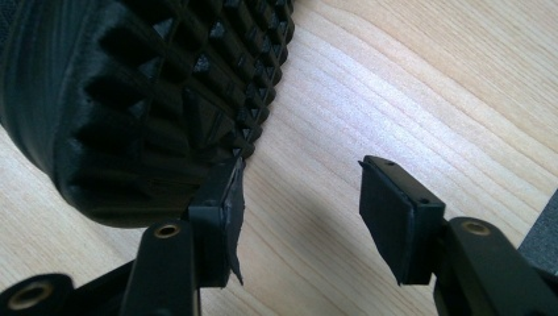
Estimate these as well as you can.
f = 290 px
Measured in 3D, the distance from the spot at pixel column 245, row 260 to the spot at pixel column 236, row 153 is 4.9 centimetres.
Along the camera's viewing axis, the spot at pixel column 207, row 120 is 8.9 centimetres out.
Measured from the camera, the spot at pixel column 299, row 57 sits behind the spot at pixel column 61, row 183 by 8.4 centimetres.
Comparing how far the spot at pixel column 236, row 153 and the spot at pixel column 17, row 136 are from the camera, the nearer is the spot at pixel column 17, row 136.
As the crow flies, the spot at pixel column 207, row 120 to the spot at pixel column 61, row 183 is 4.1 centimetres.
The spot at pixel column 245, row 260 has a depth from the camera of 12.9 centimetres.
